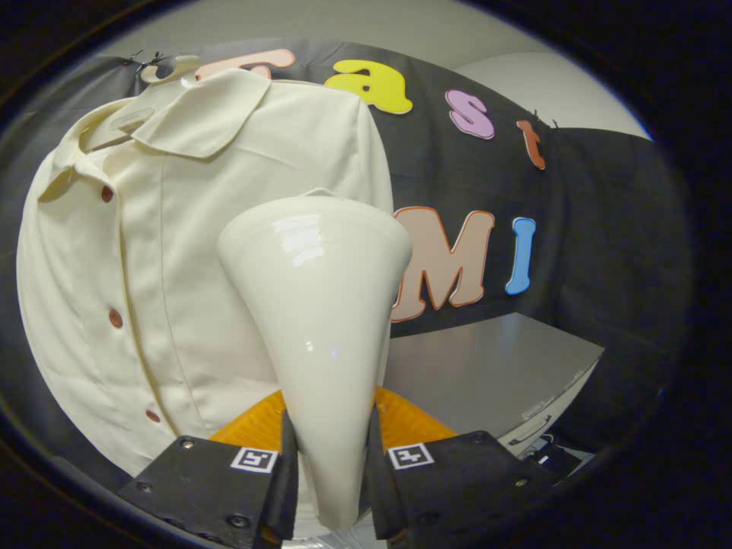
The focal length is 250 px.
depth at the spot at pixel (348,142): 151 mm
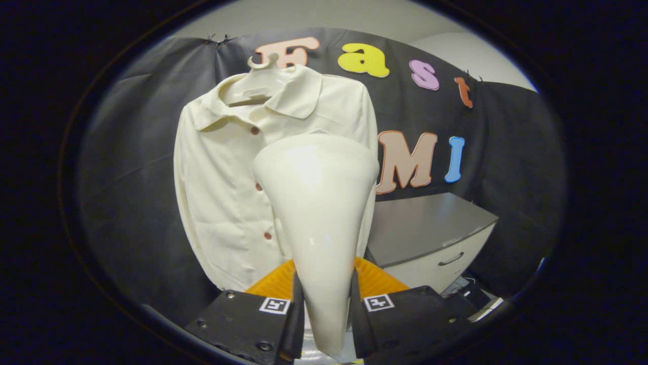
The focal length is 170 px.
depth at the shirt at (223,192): 251 mm
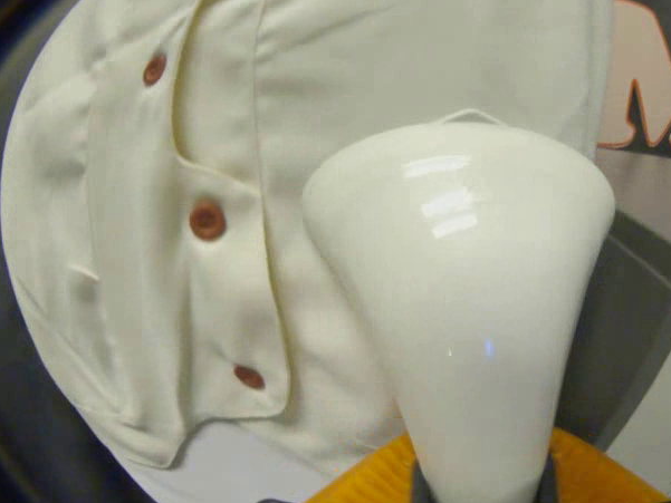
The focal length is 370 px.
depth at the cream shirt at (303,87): 120 mm
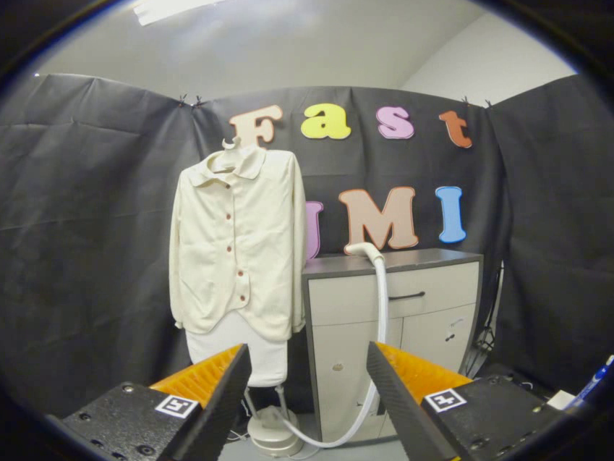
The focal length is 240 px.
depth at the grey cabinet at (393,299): 553 mm
